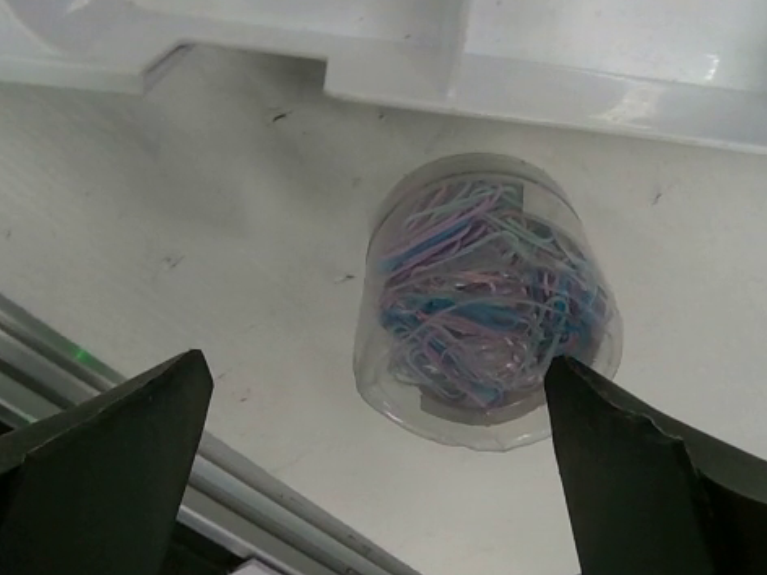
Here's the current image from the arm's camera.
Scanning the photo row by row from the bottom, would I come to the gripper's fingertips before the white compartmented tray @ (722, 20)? Yes.
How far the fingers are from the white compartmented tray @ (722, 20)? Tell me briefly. The distance from the fingertips to the white compartmented tray @ (722, 20) is 0.110 meters.
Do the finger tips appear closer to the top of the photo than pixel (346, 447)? Yes.
